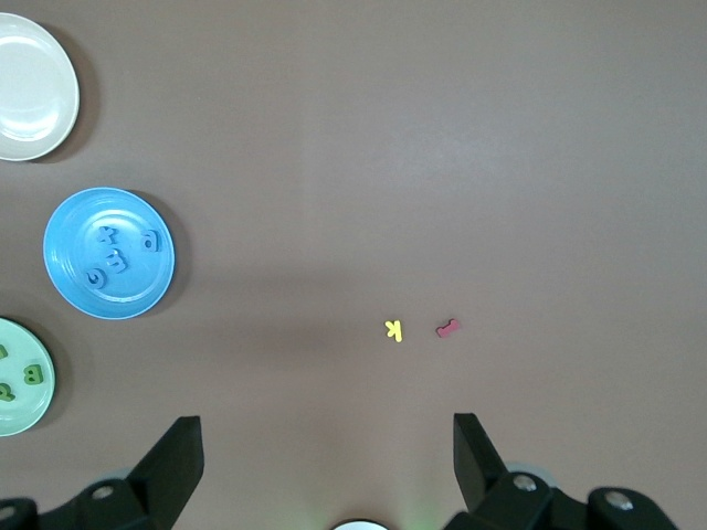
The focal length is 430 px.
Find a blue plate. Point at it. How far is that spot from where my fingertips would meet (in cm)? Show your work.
Where the fingertips would meet: at (327, 422), depth ≈ 16.4 cm
Blue plate: at (108, 247), depth ≈ 64.5 cm
Forward = object depth − fingertip depth = 64.5 − 16.4 = 48.1 cm
Right of the fingertips ≈ -36.5 cm
Down from the fingertips ≈ -8.9 cm
Total distance = √(forward² + right² + down²) = √(48.1² + (-36.5)² + (-8.9)²) = 61.0 cm
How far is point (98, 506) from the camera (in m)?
0.098
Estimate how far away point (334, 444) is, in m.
0.688
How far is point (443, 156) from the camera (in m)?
0.616
